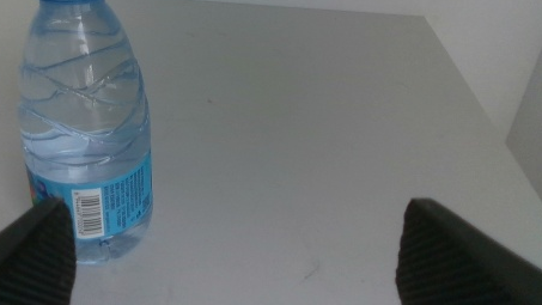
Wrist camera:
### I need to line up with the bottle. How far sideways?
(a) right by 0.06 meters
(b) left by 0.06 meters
(b) left by 0.06 meters

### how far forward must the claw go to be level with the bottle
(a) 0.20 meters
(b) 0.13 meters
(b) 0.13 meters

